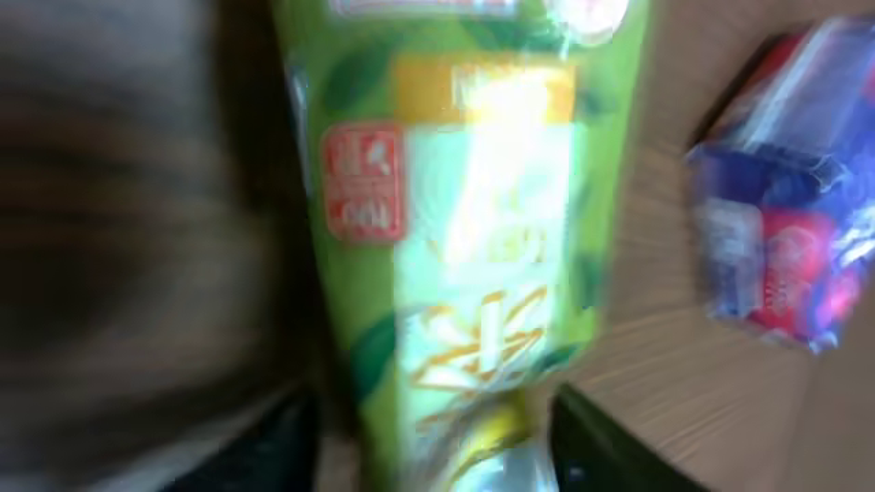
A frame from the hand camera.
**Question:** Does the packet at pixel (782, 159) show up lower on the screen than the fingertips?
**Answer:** no

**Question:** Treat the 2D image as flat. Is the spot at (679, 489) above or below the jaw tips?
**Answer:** below

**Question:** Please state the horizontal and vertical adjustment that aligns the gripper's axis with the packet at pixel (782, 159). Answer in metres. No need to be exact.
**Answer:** right by 0.14 m, then up by 0.03 m

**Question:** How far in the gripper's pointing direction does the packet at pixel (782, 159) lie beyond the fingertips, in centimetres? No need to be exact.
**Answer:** 11 cm

